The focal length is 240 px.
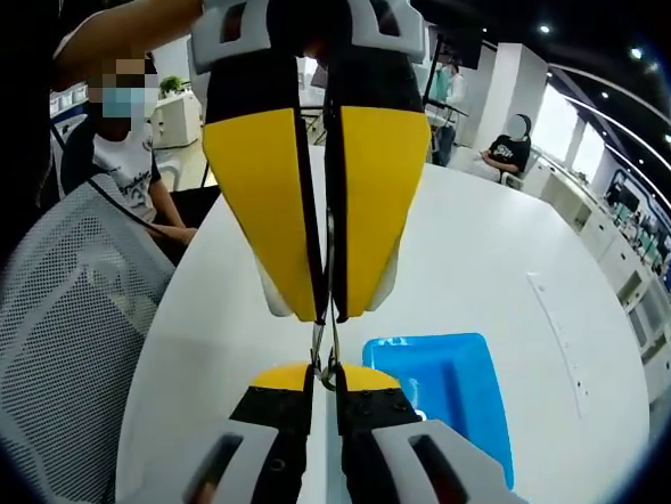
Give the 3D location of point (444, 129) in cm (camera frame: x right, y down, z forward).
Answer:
(109.1, -121.5, 199.4)

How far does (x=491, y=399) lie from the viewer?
0.484ft

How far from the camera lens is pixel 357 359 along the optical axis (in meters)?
0.216

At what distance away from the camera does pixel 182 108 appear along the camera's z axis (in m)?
2.207

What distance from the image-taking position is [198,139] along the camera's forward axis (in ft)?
9.035

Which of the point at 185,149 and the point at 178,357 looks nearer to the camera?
the point at 178,357

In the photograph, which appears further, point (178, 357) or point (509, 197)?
point (509, 197)

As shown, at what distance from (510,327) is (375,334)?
0.676 ft

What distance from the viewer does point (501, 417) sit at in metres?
0.128

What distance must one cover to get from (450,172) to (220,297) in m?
0.702

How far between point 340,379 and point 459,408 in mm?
178

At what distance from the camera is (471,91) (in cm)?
288.8

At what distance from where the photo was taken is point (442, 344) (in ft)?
0.624

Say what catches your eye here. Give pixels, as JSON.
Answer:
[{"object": "seated person", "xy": [132, 160]}]

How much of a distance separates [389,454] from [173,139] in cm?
363.9

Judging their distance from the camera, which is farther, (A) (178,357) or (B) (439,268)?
(B) (439,268)

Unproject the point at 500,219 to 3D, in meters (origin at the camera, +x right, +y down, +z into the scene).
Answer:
(0.406, -0.081, 0.488)

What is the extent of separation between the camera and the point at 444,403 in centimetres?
18.3
